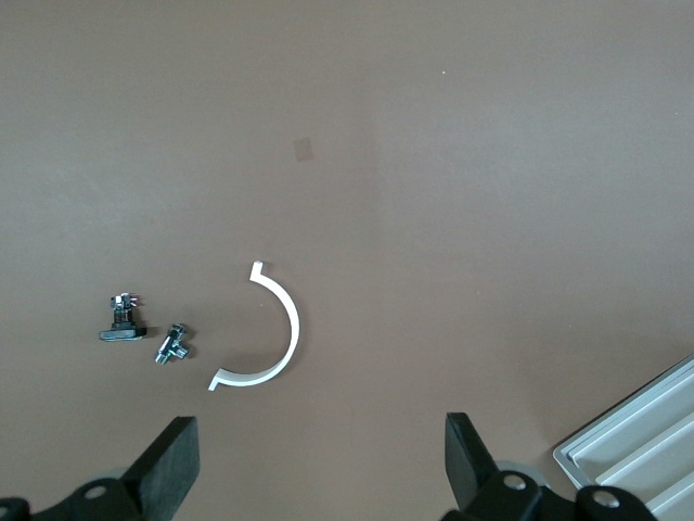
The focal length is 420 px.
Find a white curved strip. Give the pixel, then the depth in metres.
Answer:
[294, 331], 0.597 metres

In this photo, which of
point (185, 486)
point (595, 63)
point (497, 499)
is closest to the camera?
point (497, 499)

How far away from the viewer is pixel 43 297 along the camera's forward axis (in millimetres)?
603

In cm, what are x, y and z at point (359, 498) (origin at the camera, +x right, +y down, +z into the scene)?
(1.4, 35.4, 63.3)

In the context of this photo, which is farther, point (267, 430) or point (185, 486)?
point (267, 430)

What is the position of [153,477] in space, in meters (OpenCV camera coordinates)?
(-0.055, 0.059, 0.117)

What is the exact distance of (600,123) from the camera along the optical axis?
0.568 meters

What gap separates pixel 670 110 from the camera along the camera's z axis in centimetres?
56.5

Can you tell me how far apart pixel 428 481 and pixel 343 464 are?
13.2cm

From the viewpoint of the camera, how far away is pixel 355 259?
23.36 inches

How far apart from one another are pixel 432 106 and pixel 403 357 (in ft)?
1.155

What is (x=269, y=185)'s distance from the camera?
58.3 centimetres

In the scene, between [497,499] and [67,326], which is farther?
[67,326]

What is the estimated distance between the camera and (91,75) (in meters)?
0.568

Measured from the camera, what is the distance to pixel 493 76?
1.847 feet

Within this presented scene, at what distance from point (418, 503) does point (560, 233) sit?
1.475 feet

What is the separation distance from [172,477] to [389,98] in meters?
0.538

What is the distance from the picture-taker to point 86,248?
59.5cm
